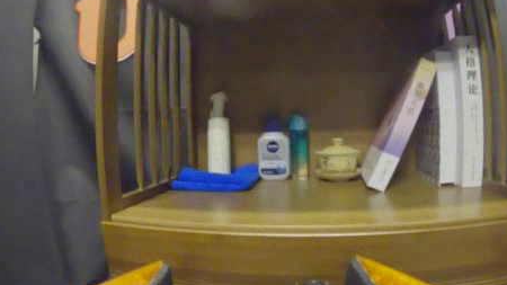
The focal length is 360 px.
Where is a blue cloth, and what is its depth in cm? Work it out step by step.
Location: (196, 180)
Opposite edges: (170, 182), (258, 176)
Size in pixels = √((258 − 170)² + (182 − 176)²) = 88 px
True size ≈ 15.0 cm
Depth = focal length × true size ÷ size in pixels = 360 × 15.0 ÷ 88 = 61.4 cm
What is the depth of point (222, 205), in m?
0.488
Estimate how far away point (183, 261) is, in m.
0.392
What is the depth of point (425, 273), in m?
0.341
